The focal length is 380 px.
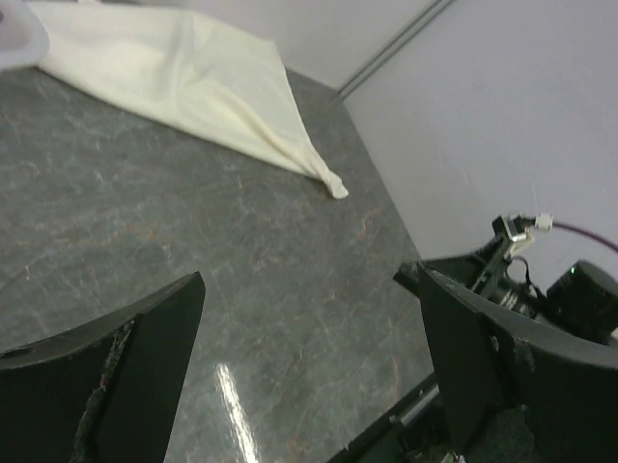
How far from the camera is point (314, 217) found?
63.6cm

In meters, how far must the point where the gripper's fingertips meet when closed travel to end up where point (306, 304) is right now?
0.39

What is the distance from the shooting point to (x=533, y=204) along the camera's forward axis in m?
0.77

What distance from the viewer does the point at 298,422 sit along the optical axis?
0.43m

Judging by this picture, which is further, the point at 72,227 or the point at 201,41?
the point at 201,41

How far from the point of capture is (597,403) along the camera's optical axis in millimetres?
56

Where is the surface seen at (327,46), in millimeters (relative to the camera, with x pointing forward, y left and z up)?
(862, -31, 427)

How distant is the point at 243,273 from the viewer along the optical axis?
47.2 centimetres

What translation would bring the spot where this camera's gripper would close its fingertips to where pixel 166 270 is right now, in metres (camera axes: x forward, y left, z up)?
(0.250, 0.155, -0.021)

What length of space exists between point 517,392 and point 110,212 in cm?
40.0

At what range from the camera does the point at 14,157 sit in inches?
13.51

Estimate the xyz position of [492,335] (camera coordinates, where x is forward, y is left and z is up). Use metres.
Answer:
(0.089, -0.042, -0.024)

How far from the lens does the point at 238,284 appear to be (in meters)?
0.46

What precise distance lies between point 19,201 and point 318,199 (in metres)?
0.43

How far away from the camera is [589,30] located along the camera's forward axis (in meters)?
0.70

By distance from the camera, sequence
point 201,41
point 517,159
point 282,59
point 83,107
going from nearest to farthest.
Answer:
point 83,107 → point 201,41 → point 517,159 → point 282,59

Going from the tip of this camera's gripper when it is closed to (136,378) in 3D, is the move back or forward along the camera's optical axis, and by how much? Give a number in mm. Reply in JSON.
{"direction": "back", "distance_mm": 56}

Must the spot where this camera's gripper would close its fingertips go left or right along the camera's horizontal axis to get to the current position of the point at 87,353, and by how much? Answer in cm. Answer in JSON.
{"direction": "left", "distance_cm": 4.3}

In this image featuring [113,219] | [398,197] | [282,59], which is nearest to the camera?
[113,219]

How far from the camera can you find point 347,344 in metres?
0.55

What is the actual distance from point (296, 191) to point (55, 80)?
35.4cm

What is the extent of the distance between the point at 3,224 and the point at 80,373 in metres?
0.33

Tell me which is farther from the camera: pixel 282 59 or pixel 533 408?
pixel 282 59

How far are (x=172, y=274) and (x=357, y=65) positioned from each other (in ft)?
2.56

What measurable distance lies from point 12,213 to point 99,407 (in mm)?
328

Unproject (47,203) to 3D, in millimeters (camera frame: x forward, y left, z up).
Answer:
(345, 246, 28)

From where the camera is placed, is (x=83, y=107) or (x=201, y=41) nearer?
(x=83, y=107)
